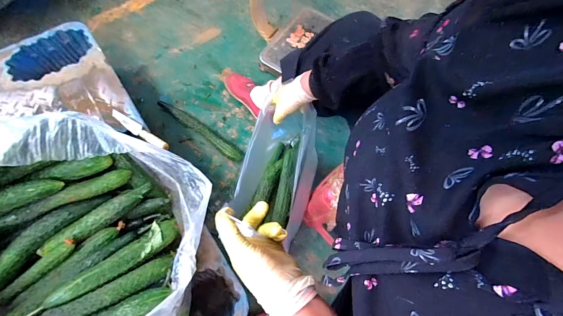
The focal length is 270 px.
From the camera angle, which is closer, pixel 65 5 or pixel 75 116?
pixel 75 116

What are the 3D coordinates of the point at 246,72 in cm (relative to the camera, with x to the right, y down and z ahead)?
(-12.7, -31.1, 98.1)

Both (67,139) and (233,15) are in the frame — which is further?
(233,15)

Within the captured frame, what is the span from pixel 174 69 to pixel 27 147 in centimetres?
61.3

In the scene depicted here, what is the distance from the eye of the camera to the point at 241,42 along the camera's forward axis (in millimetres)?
1042

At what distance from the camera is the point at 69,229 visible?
0.500 m

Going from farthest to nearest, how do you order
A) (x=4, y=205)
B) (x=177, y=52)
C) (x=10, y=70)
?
(x=177, y=52)
(x=10, y=70)
(x=4, y=205)

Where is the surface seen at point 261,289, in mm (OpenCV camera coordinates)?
(-23, 147, 303)

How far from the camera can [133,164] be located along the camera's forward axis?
21.75 inches

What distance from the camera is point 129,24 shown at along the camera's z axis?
1039 millimetres

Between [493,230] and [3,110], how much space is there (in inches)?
41.33

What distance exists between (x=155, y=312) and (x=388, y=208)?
392 millimetres

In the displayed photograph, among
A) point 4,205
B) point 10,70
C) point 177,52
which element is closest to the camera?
point 4,205

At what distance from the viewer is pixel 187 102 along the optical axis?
0.925m

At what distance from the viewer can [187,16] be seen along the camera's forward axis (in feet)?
3.442

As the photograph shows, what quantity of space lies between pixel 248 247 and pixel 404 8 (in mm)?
1297

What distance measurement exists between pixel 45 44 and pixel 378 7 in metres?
1.232

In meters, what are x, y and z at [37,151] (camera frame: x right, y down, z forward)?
(-0.408, -0.011, 0.451)

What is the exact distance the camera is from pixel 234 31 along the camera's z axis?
106.6 cm

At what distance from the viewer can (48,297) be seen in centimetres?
44.0

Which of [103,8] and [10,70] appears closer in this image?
[10,70]

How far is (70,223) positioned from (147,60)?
683mm

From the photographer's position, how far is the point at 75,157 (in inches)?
18.54
